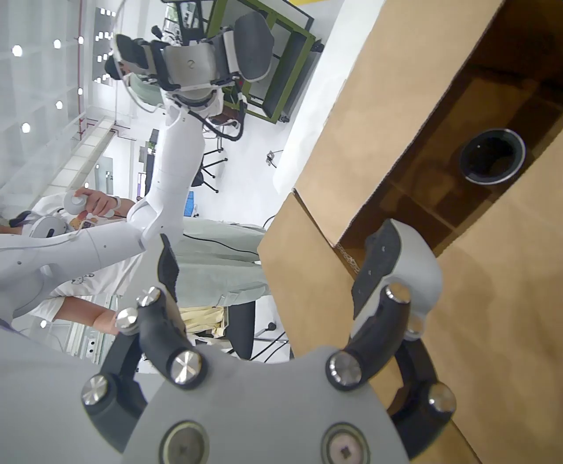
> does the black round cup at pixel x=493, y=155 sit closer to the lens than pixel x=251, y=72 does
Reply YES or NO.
YES
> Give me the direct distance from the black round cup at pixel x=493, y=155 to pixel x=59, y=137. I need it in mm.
6431 millimetres
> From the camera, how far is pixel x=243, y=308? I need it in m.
1.139 metres
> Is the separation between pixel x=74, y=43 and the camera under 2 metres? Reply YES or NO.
NO
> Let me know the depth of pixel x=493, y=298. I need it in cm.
10.3 centimetres
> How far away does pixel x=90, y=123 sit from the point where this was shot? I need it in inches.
177.5 inches
